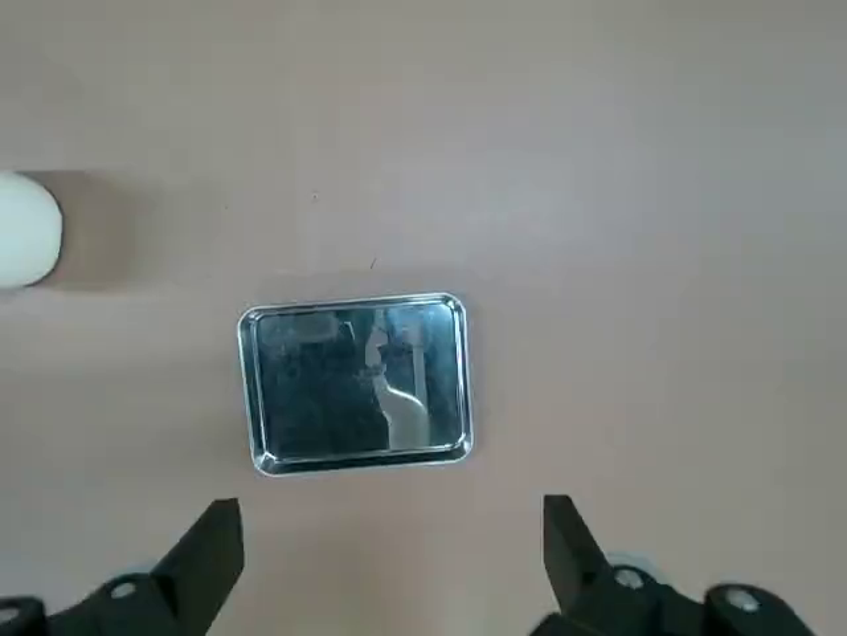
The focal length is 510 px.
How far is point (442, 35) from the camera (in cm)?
58.3
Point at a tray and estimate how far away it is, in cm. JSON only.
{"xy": [356, 382], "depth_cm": 61.4}
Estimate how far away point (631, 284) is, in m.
0.62
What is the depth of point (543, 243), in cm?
60.9
